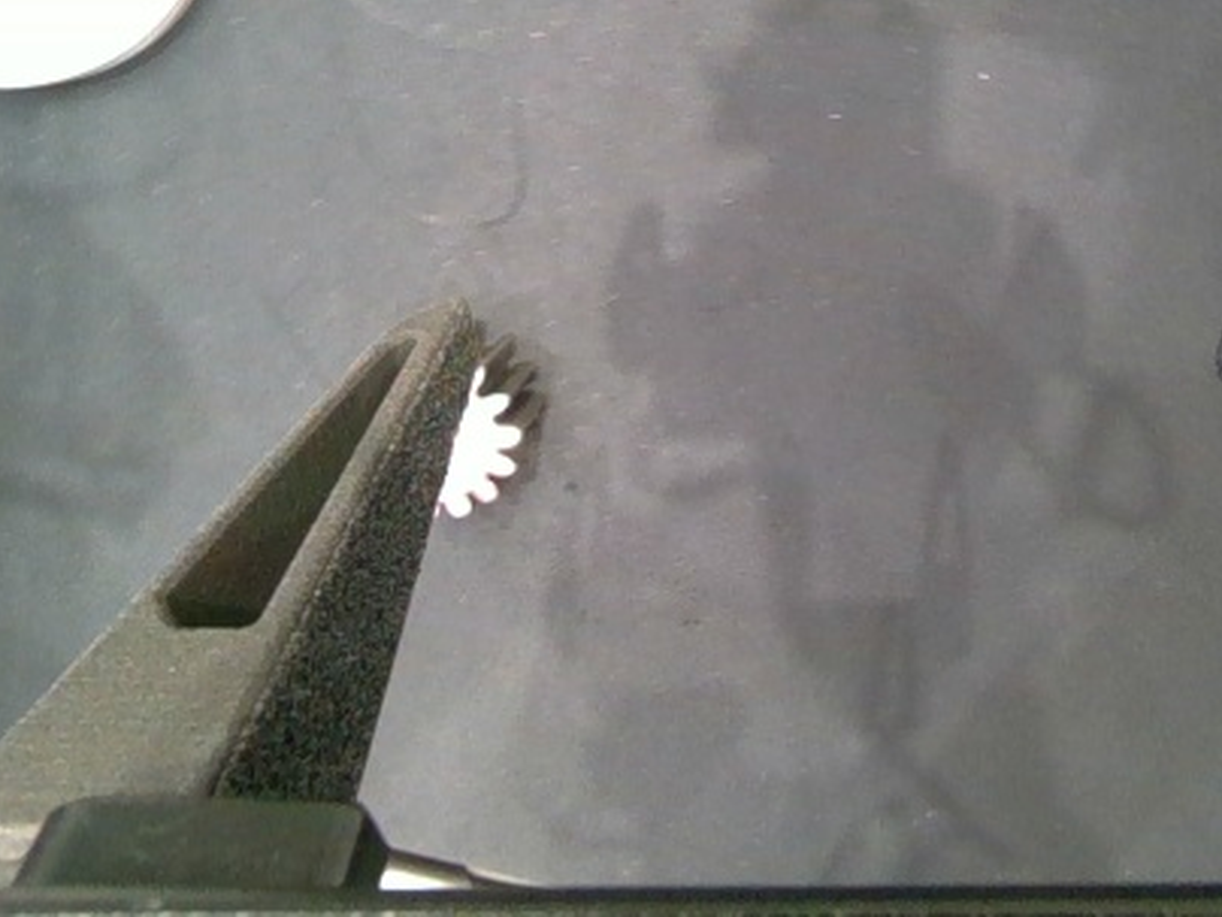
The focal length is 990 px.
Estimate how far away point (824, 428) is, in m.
0.288
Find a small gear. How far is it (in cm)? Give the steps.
Position in the image: (506, 400)
Edge pixels: (473, 508), (518, 360)
Size in the image = sqrt((518 - 473)**2 + (508 - 360)**2) = 155 px
True size ~ 4.4 cm
Distance = focal length * true size / size in the image = 990 * 4.4 / 155 = 28.1 cm
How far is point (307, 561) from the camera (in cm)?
8.3
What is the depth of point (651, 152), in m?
0.266
